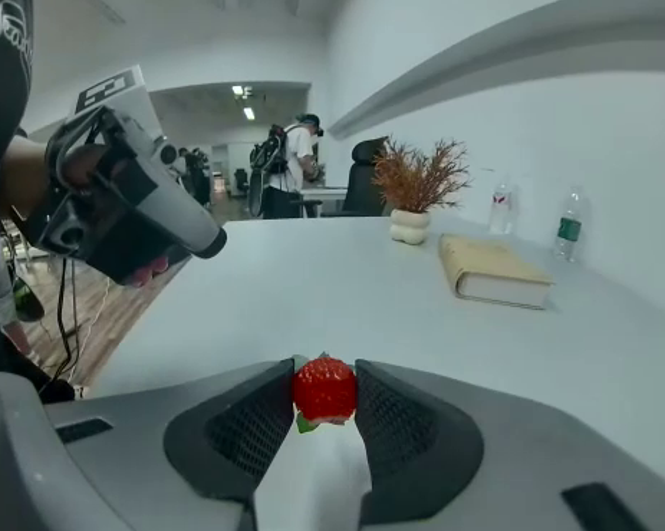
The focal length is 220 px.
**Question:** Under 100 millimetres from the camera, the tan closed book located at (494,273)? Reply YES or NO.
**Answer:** NO

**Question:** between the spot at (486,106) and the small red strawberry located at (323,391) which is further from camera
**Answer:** the spot at (486,106)

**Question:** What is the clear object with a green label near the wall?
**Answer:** It is a clear plastic bottle.

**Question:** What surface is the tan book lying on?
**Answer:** A white tabletop

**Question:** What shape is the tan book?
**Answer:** Rectangular, like a thick block

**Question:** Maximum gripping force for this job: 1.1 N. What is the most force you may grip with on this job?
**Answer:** 1.1 N

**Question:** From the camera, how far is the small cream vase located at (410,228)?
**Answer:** 522 millimetres

